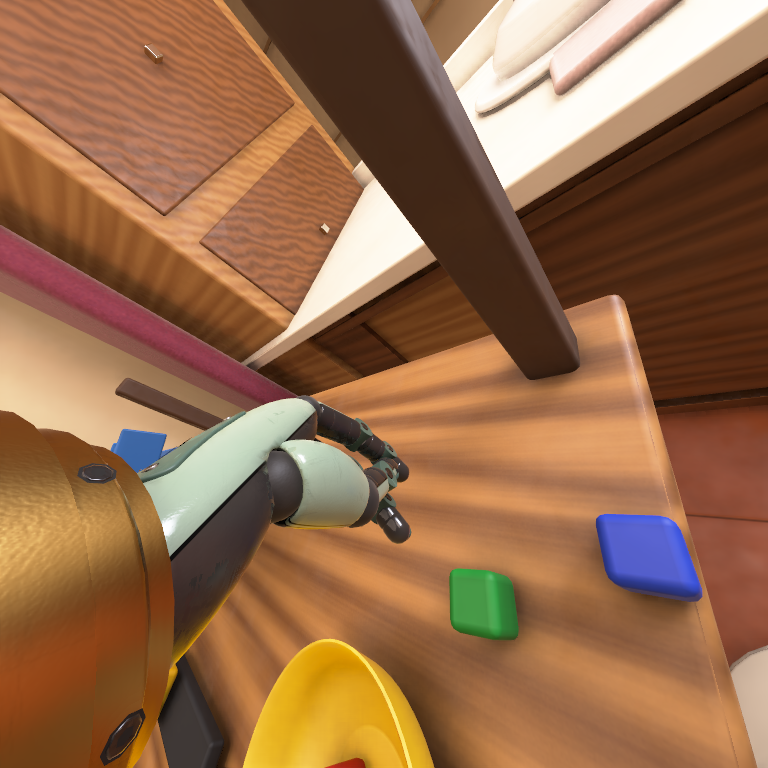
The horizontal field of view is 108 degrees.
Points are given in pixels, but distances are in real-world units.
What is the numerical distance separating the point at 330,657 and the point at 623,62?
2.278 ft

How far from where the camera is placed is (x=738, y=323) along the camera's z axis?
1.771ft

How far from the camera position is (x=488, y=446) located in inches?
10.10

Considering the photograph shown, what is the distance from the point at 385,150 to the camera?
13.7 cm

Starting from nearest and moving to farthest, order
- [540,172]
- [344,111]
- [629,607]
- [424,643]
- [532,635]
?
[344,111]
[629,607]
[532,635]
[424,643]
[540,172]

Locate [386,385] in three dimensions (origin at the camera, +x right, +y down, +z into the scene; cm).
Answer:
(0.4, 0.2, 42.3)

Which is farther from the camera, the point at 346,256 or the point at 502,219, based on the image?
the point at 346,256

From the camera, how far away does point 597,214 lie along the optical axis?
44.4 centimetres

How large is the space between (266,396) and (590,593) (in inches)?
38.93

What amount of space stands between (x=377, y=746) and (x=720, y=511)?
94.4 centimetres

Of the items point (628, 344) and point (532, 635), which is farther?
point (628, 344)

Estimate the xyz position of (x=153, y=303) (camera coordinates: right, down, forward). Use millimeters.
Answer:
(-761, -266, 914)

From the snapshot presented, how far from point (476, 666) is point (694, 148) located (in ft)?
2.046

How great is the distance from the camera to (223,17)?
36.34 inches

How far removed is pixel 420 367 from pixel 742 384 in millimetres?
853

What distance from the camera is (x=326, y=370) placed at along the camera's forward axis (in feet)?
3.349

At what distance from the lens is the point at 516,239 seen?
0.166 meters

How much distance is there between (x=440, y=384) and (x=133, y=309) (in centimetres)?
90.4

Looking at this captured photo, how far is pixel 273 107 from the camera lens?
997 mm

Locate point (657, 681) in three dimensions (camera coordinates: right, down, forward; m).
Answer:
(0.132, 0.143, 0.133)

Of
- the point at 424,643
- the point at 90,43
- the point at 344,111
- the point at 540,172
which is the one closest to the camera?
the point at 344,111

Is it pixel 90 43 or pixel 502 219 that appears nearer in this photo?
pixel 502 219

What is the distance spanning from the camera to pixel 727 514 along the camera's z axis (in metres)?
0.656
